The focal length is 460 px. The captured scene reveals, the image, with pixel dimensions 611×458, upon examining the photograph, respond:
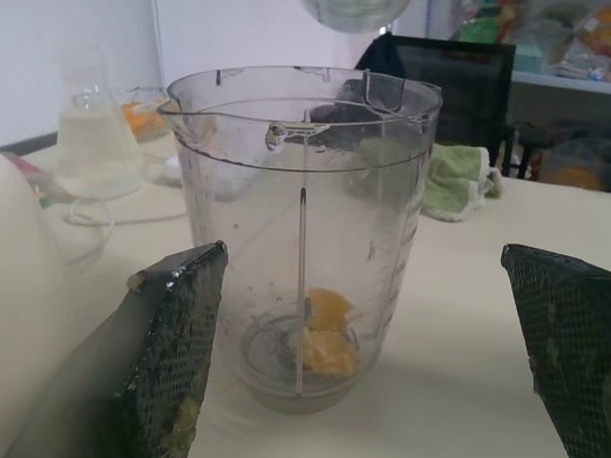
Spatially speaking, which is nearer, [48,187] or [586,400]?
[586,400]

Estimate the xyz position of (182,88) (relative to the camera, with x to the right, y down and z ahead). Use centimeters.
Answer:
(-6.0, -6.9, 22.4)

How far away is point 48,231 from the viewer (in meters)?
0.21

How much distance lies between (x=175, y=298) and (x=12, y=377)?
0.15 meters

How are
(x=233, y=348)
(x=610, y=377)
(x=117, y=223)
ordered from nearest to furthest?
(x=610, y=377), (x=233, y=348), (x=117, y=223)

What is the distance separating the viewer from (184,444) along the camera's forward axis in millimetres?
73

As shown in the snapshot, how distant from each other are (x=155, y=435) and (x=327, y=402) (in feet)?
0.70

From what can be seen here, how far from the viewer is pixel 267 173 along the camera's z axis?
0.18 m

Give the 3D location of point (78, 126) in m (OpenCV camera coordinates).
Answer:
(-0.241, -0.108, 0.489)

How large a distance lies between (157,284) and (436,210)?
18.48 inches

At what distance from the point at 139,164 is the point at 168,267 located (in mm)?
513

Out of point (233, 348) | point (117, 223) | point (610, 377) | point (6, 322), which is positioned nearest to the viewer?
point (610, 377)

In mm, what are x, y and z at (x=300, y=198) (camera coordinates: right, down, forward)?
(-2, -12, 182)

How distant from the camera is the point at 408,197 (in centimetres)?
21.0

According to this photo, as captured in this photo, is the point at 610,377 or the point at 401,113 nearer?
the point at 610,377

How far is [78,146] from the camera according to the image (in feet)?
1.62

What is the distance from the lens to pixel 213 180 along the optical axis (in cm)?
18.9

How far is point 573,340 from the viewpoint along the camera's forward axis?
73 millimetres

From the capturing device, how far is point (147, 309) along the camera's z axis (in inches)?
2.65

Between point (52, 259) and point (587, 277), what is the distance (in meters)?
0.21

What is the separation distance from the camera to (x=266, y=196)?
0.18 m

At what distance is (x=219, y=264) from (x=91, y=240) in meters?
0.38
